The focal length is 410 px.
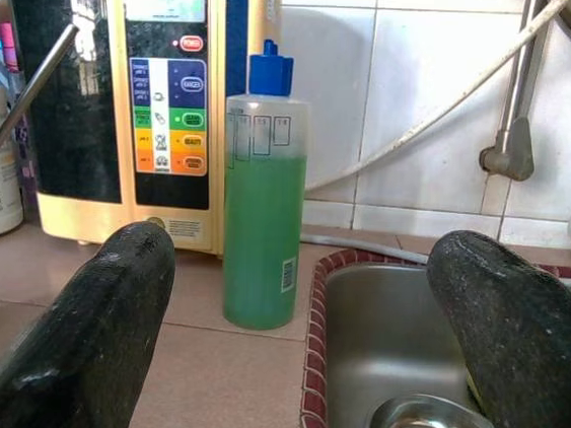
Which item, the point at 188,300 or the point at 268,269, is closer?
the point at 268,269

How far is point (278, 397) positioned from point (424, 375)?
30.4 centimetres

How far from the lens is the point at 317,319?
1.097 feet

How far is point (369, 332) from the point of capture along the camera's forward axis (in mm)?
476

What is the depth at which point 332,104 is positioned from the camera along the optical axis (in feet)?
1.667

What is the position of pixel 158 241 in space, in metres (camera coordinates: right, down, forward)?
(-0.029, 0.006, 0.093)

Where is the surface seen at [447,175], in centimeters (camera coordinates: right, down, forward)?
(20.4, -4.8, 52.2)

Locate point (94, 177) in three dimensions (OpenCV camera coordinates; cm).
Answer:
(-17.7, -3.4, 37.6)

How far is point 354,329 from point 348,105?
0.266 m

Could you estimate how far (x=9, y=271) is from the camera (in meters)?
0.370

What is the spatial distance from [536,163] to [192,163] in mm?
417

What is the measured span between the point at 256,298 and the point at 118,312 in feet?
0.788

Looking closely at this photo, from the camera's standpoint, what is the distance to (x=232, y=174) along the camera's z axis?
0.934ft

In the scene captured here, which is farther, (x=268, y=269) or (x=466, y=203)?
(x=466, y=203)

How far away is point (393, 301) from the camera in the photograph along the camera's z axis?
1.559 feet

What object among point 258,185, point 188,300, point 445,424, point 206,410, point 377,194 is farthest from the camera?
point 377,194

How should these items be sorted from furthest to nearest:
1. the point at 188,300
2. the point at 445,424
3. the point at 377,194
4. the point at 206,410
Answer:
1. the point at 377,194
2. the point at 445,424
3. the point at 188,300
4. the point at 206,410

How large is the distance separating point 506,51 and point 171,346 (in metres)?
0.400

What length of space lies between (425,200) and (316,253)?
171mm

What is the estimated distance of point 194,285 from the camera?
36.8 cm

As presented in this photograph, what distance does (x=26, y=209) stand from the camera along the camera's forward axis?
47.6 centimetres

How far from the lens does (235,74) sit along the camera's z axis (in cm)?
33.6

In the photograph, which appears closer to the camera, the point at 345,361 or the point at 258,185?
the point at 258,185
